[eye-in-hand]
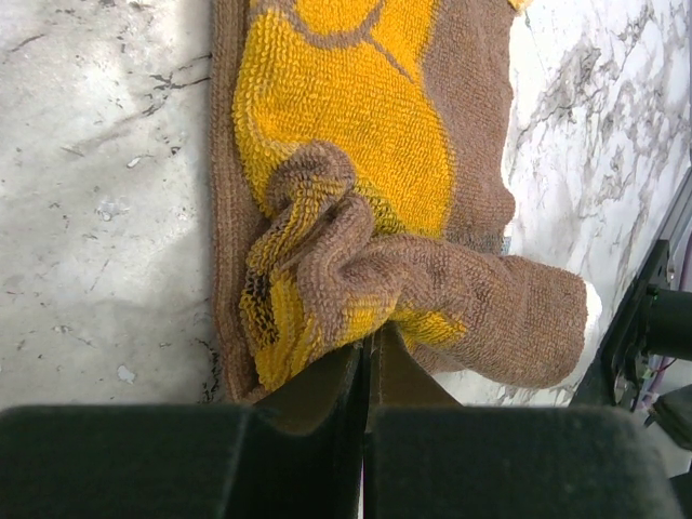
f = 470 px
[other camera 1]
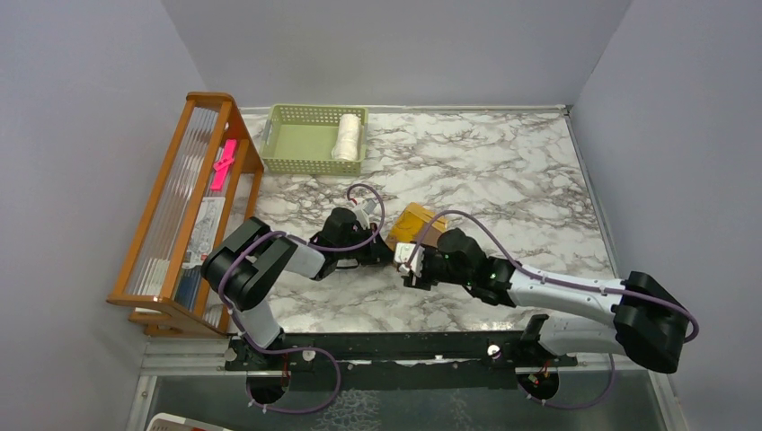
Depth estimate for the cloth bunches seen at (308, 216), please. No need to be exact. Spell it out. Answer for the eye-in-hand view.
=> one hundred fourteen millimetres
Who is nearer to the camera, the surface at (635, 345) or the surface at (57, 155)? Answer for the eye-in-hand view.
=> the surface at (57, 155)
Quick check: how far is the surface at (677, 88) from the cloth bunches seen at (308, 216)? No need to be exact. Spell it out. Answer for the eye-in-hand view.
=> five hundred twenty-three millimetres
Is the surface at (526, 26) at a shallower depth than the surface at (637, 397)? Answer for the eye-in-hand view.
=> yes
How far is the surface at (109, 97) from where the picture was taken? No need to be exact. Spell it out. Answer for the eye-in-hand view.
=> one hundred two millimetres
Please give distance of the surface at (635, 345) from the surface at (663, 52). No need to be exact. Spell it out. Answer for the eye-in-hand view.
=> two hundred seventy-three millimetres
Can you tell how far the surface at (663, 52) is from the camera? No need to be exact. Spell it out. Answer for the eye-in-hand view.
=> four hundred eight millimetres
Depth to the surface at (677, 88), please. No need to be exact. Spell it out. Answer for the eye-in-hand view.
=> four hundred fifty-eight millimetres
